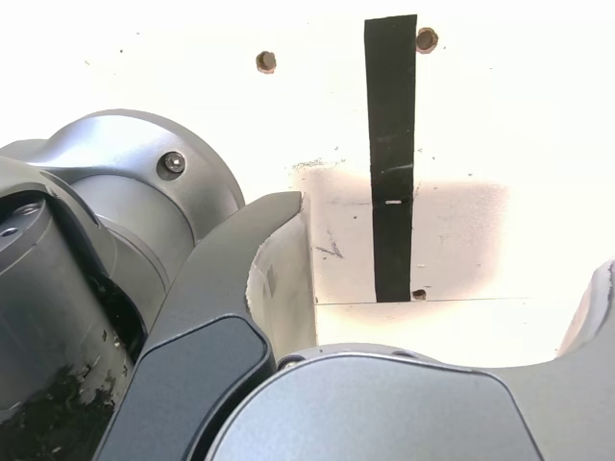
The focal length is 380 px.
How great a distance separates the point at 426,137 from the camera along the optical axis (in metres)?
0.170

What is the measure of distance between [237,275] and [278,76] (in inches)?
4.25

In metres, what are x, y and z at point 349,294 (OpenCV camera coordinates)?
(0.027, 0.038, 0.227)

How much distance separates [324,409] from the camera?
5.4 cm

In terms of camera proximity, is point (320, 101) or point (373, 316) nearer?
point (320, 101)

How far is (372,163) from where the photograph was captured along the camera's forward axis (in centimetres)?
17.9

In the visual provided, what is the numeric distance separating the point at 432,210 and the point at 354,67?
0.081 metres

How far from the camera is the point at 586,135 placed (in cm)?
16.5

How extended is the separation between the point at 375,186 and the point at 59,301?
0.139m

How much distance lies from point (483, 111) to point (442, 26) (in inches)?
1.60

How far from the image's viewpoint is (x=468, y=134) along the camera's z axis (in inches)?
6.62

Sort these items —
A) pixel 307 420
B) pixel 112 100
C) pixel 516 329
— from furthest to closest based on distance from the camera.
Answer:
1. pixel 516 329
2. pixel 112 100
3. pixel 307 420

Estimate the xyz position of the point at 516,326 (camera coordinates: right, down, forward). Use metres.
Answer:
(0.132, 0.059, 0.233)

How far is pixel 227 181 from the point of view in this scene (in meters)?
0.182

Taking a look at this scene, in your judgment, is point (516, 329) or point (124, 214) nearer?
point (124, 214)

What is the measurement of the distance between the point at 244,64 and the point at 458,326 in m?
0.196

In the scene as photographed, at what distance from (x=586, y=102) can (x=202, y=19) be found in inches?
6.44

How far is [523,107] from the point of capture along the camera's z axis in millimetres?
160

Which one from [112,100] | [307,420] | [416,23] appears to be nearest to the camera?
[307,420]

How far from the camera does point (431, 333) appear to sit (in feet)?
0.794

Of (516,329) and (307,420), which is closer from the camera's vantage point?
(307,420)

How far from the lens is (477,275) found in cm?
21.2

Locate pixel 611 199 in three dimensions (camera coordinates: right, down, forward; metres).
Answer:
(0.149, -0.015, 0.181)
